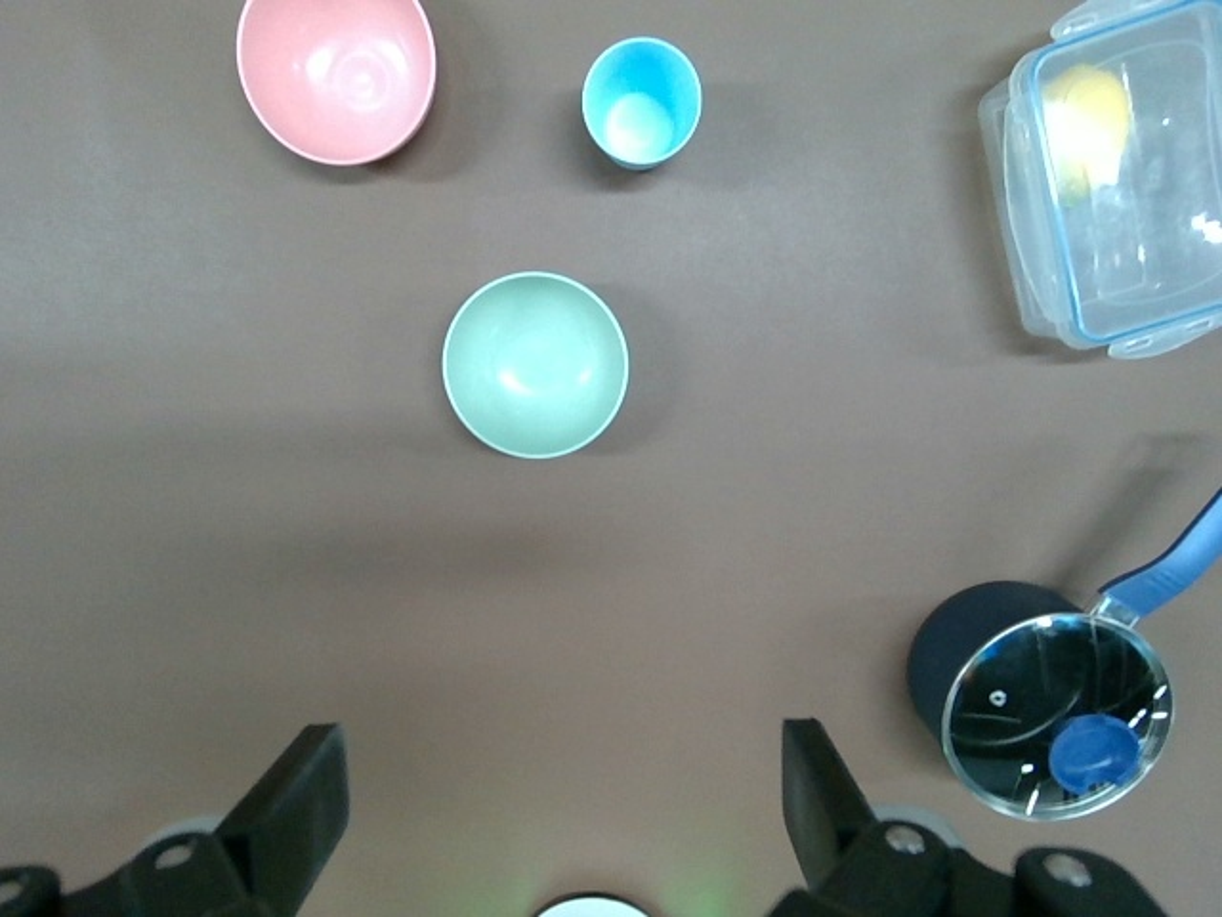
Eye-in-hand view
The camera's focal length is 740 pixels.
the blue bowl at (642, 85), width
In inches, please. 3.4 in
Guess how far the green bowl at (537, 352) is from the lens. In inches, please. 23.2 in
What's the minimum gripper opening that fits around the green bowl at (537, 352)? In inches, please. 5.4 in
